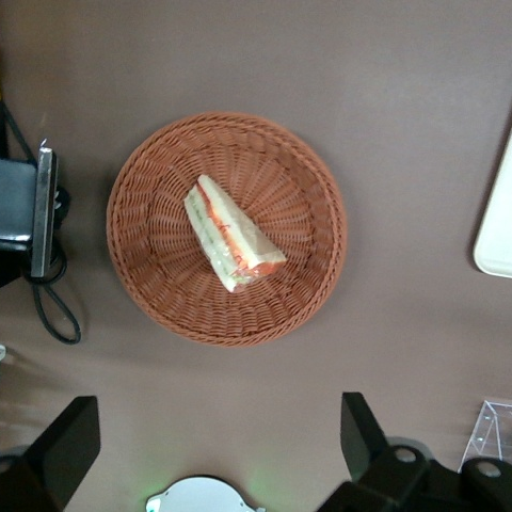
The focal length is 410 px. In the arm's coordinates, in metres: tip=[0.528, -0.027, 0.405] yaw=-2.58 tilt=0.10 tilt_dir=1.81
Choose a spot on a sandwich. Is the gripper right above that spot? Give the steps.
Sandwich: at (233, 236)
Going straight down, the gripper lands at: (275, 223)
Gap right in the image ≈ -0.044 m
Gap up in the image ≈ 0.002 m
Image right, in the arm's axes = (cos(yaw), sin(yaw)) = (cos(-2.58), sin(-2.58)) = (-0.846, -0.533)
Image up, in the arm's axes = (-sin(yaw), cos(yaw)) = (0.533, -0.846)
Move = gap right × image right + gap up × image up = -0.044 × (-0.846, -0.533) + 0.002 × (0.533, -0.846) = (0.038, 0.022) m
New position = tip + move = (0.528, -0.027) + (0.038, 0.022) = (0.566, -0.005) m
Length of the move = √(0.038² + 0.022²) = 0.044 m
Lined up (within 0.02 m)? 0.044 ≥ 0.02, so no
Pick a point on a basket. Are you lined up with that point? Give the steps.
Basket: at (301, 160)
Going straight down, the gripper lands at: (275, 223)
Gap right in the image ≈ 0.032 m
Gap up in the image ≈ 0.080 m
Image right, in the arm's axes = (cos(yaw), sin(yaw)) = (cos(-2.58), sin(-2.58)) = (-0.846, -0.533)
Image up, in the arm's axes = (-sin(yaw), cos(yaw)) = (0.533, -0.846)
Move = gap right × image right + gap up × image up = 0.032 × (-0.846, -0.533) + 0.080 × (0.533, -0.846) = (0.016, -0.085) m
New position = tip + move = (0.528, -0.027) + (0.016, -0.085) = (0.544, -0.112) m
Length of the move = √(0.016² + (-0.085)²) = 0.086 m
Lined up (within 0.02 m)? 0.086 ≥ 0.02, so no
